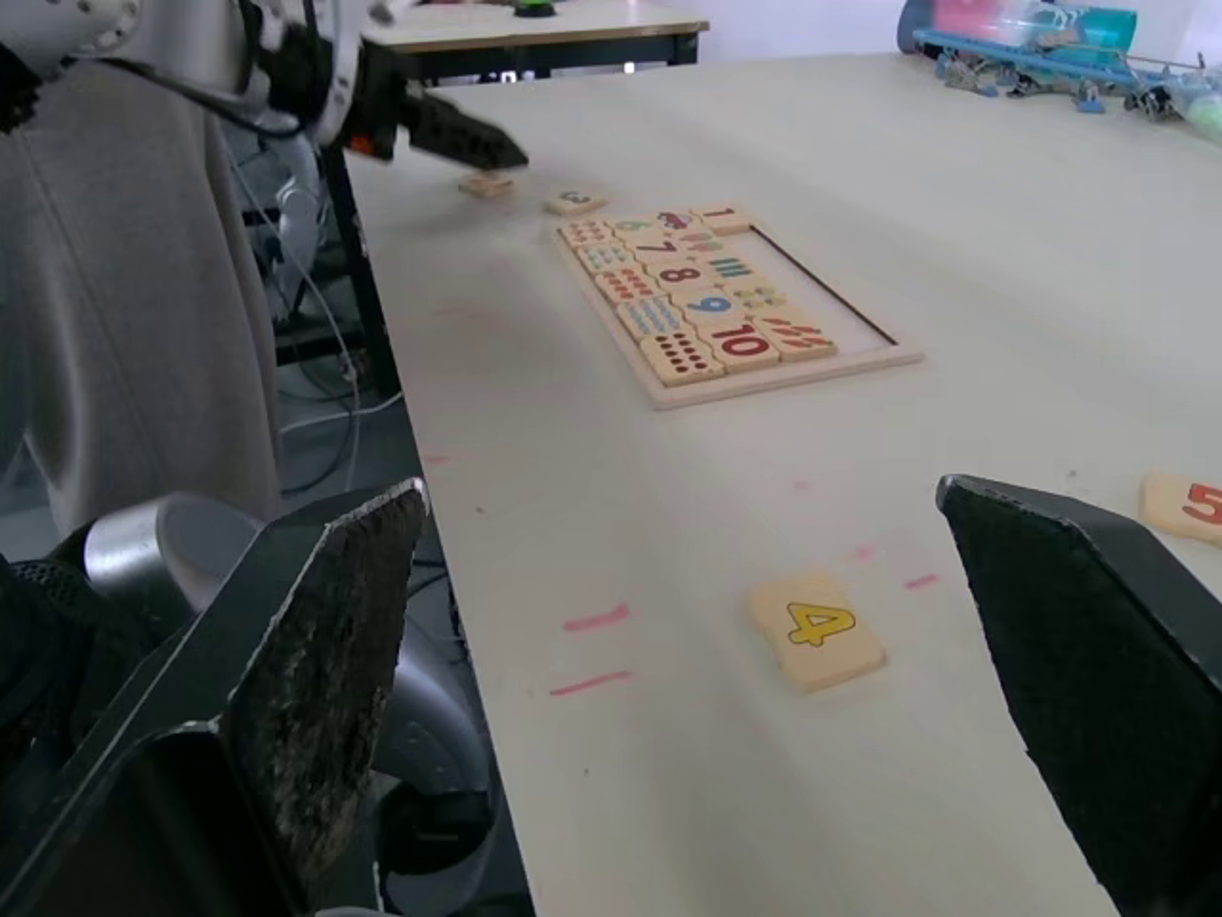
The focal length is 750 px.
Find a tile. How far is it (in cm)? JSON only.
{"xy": [821, 640], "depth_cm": 21.6}
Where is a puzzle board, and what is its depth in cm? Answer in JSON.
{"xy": [715, 316], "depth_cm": 36.2}
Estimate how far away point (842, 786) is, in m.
0.18
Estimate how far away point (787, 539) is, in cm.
25.0
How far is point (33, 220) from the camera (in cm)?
61.7
